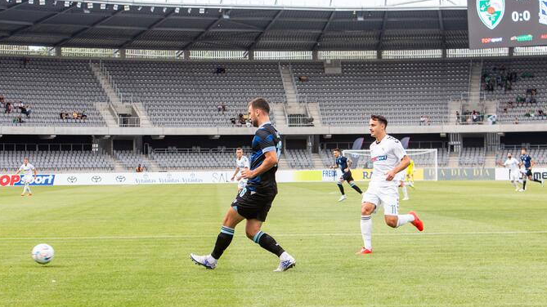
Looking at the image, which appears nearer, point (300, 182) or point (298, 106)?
point (300, 182)

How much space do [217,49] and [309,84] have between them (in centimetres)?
1091

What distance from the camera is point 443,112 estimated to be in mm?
66646

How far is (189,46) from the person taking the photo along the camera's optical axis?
222ft

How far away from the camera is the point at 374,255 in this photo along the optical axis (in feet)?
32.7

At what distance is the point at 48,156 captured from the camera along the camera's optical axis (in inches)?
2293

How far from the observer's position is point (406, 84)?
6891 centimetres

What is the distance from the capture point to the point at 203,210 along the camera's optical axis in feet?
67.9

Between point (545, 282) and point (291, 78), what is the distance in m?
63.0

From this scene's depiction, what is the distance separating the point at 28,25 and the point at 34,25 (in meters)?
0.58

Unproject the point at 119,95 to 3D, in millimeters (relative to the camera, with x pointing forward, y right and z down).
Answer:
(64497, -16030, -6010)

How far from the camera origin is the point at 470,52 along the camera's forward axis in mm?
70608

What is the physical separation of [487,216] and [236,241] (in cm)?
840

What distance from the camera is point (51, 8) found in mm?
53344

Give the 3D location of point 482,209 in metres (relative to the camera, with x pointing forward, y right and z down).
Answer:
(20.06, 6.69, 1.79)

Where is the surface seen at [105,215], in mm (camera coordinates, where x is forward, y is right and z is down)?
(18687, -5106, 1871)

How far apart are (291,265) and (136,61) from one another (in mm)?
62452

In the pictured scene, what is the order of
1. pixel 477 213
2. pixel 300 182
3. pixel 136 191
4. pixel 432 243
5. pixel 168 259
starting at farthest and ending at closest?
1. pixel 300 182
2. pixel 136 191
3. pixel 477 213
4. pixel 432 243
5. pixel 168 259

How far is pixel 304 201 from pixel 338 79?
151 feet

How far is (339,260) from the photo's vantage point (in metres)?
9.34

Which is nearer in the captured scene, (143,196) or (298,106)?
(143,196)

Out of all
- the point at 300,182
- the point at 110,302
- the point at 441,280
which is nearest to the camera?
the point at 110,302

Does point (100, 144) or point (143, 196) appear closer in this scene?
point (143, 196)
